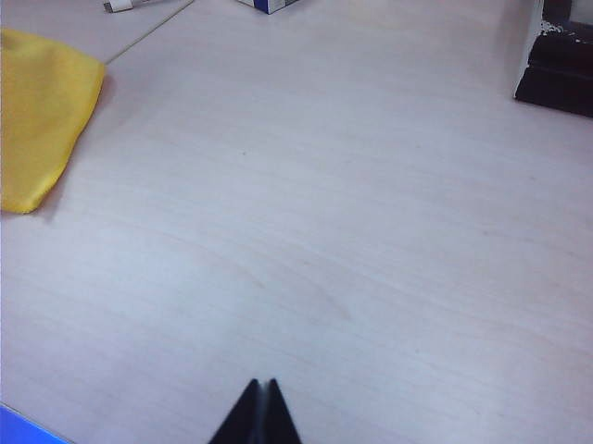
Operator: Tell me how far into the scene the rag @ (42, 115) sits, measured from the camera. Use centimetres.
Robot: 28.2 centimetres
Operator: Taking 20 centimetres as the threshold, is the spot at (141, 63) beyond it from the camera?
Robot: yes
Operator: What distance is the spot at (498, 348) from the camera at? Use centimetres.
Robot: 19.8 centimetres
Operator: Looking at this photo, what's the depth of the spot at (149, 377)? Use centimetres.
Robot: 18.8 centimetres
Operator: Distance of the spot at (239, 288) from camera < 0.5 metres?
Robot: yes
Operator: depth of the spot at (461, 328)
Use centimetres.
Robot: 20.5 centimetres
